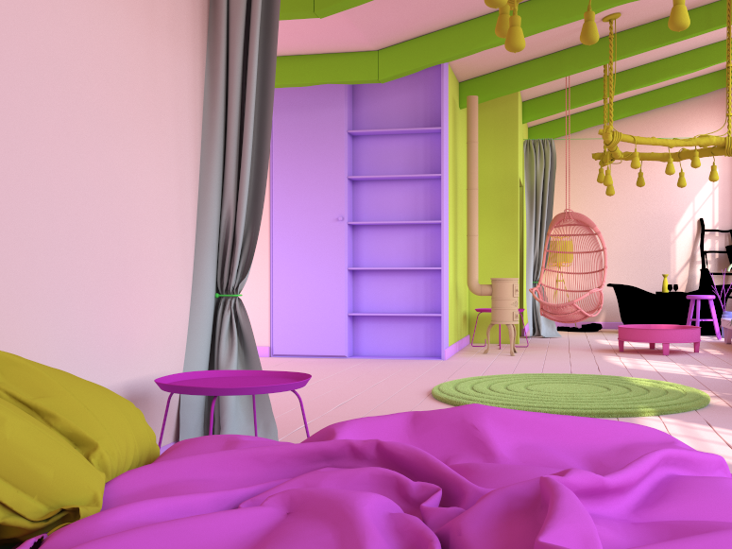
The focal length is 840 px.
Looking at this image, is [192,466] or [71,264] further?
[71,264]

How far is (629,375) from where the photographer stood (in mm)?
7007

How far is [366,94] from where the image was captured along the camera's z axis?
883 centimetres

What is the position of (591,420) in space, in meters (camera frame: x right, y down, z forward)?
(0.61, 0.39, 2.24)

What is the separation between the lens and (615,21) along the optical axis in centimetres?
856

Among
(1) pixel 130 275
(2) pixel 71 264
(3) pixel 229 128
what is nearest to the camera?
(2) pixel 71 264

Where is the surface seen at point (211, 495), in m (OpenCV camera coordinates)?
(-0.31, 0.45, 1.71)

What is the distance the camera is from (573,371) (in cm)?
735

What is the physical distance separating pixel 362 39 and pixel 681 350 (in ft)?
16.8

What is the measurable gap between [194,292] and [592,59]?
6741 mm

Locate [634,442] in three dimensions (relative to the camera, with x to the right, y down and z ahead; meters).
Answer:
(0.72, 0.45, 2.21)

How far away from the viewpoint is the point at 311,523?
1.49 metres

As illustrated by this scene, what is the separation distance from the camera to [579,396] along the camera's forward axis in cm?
549

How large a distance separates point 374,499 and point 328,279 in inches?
280

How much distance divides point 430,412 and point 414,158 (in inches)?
263

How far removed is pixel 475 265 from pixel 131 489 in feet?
24.5

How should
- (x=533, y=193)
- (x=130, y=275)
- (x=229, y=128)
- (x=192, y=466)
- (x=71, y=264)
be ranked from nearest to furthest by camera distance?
(x=192, y=466) < (x=71, y=264) < (x=130, y=275) < (x=229, y=128) < (x=533, y=193)

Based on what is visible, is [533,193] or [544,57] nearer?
[544,57]

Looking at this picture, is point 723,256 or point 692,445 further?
point 723,256

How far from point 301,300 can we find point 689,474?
692 cm

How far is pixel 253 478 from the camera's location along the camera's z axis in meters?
1.91

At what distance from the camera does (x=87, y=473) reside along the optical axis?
1.74 meters

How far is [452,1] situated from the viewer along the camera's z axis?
6992mm
